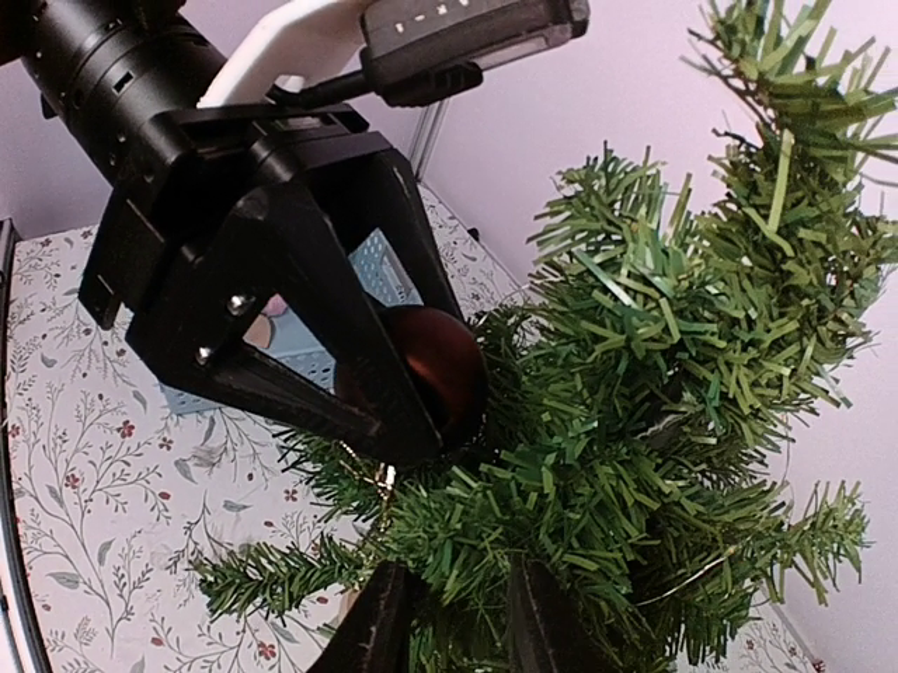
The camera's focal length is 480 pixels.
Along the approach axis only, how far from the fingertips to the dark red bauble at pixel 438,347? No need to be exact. 0.05 meters.
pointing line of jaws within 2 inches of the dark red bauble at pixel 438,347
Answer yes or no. Yes.
